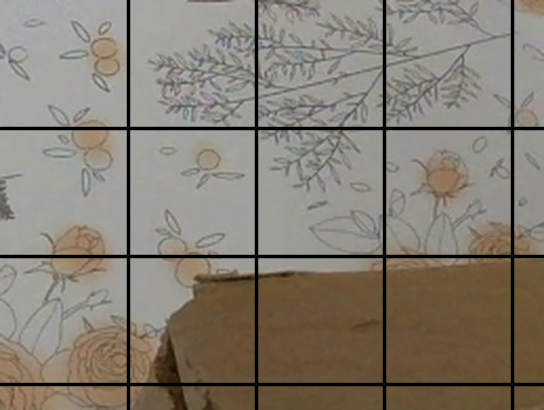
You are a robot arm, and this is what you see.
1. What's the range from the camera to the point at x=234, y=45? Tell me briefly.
The point at x=234, y=45 sits about 31.7 cm away.
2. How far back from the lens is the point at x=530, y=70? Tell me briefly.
The depth is 34.4 cm.
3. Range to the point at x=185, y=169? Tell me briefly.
Estimated at 29.2 cm.
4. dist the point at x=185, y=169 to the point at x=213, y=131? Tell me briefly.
~1.9 cm
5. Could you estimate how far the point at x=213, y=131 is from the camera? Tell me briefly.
About 30.0 cm from the camera.
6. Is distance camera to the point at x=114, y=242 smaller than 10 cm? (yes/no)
No.
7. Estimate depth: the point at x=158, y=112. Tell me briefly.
Maybe 29.8 cm.
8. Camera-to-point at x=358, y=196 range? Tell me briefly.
Looks like 30.3 cm.
